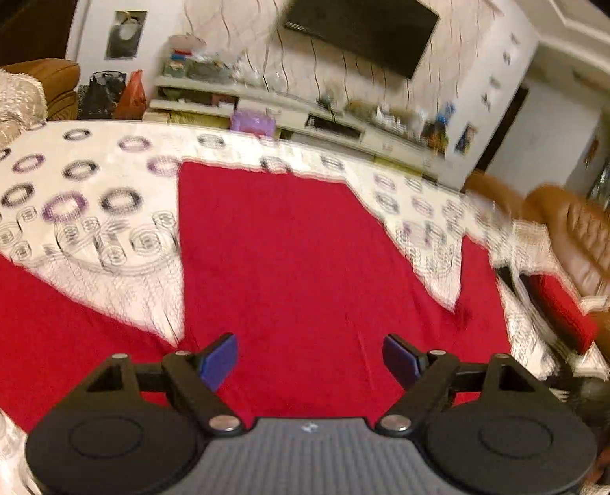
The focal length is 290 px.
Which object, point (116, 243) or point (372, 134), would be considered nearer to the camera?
point (116, 243)

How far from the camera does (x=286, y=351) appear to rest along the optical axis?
308mm

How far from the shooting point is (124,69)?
1.44m

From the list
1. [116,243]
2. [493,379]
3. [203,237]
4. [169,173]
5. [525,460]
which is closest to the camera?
[525,460]

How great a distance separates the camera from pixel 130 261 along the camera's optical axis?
13.88 inches

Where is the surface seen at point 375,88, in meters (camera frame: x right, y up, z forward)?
(0.588, 1.355, 2.165)

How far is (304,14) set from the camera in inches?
62.52

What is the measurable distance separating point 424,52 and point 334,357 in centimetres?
279.7

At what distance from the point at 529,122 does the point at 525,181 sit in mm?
899

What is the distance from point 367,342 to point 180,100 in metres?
1.88

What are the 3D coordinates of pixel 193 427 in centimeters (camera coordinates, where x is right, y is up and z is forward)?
(-2.7, -4.1, 5.5)

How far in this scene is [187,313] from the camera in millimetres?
311

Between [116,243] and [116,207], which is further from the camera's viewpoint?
[116,207]

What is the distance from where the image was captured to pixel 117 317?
0.887 ft

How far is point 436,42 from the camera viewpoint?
2.03 metres

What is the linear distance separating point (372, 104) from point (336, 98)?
1.096ft

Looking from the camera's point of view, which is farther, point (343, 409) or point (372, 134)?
point (372, 134)

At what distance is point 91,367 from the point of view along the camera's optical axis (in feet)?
0.69

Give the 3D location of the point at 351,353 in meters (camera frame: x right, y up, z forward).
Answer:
(0.055, -0.126, 0.330)

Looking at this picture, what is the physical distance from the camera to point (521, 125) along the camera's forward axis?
305.2 centimetres

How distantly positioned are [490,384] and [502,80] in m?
3.82

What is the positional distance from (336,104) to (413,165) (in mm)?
888

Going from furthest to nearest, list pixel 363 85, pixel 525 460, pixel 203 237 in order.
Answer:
1. pixel 363 85
2. pixel 203 237
3. pixel 525 460
